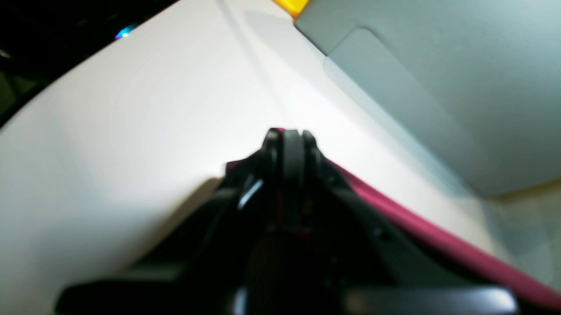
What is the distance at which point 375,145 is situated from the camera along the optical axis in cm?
51.3

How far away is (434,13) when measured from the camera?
0.425 metres

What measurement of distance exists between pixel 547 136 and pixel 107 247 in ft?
2.694

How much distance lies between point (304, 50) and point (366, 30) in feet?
0.426

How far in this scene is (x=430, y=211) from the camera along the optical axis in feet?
1.734

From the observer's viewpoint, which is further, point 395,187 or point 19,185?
point 395,187

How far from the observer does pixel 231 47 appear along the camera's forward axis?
397mm

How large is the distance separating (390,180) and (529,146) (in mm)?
374

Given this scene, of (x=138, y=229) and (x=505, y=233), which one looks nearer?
(x=138, y=229)

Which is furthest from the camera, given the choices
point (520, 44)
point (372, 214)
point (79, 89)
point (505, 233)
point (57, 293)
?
point (505, 233)

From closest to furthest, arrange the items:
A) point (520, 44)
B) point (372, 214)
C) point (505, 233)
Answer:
point (372, 214)
point (520, 44)
point (505, 233)

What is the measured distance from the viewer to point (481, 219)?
0.660 metres

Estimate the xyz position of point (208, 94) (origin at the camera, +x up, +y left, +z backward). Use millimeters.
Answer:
(93, 107, -334)

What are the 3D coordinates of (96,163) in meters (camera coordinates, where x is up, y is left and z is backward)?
(-0.004, 0.184, -0.231)

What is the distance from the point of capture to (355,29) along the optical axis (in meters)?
0.489

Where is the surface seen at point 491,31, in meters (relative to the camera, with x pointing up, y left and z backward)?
(0.230, -0.367, -0.417)

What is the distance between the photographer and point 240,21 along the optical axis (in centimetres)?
43.5

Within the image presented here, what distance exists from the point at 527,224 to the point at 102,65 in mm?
1095

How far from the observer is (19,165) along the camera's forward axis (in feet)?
0.656

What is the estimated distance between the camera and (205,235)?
2.42 inches

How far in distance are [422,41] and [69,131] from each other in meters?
0.574

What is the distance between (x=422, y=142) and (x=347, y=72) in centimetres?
28.8

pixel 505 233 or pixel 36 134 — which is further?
pixel 505 233
